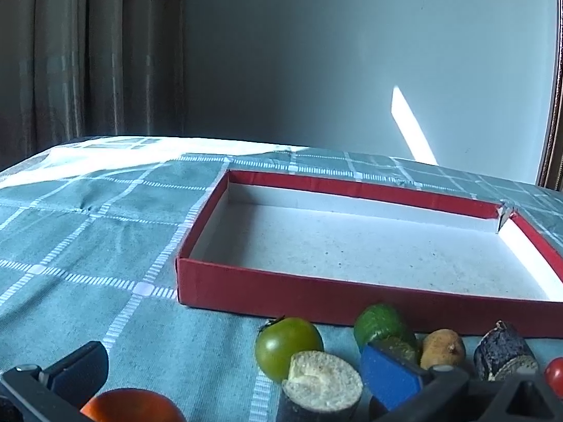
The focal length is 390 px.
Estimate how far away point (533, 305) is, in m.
0.193
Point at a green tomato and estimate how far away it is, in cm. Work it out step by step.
Location: (288, 348)
Endpoints: (257, 365), (312, 324)
Size in the image = sqrt((312 - 257)^2 + (365 - 324)^2) = 69 px
Physical size: about 3.3 cm
Distance = focal length * physical size / size in the image = 390 * 3.3 / 69 = 18.7 cm
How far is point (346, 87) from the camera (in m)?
1.072
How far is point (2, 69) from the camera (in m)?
0.701
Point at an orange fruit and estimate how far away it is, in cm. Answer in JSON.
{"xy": [135, 420], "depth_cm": 12.5}
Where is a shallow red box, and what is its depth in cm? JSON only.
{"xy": [381, 296], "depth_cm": 20.7}
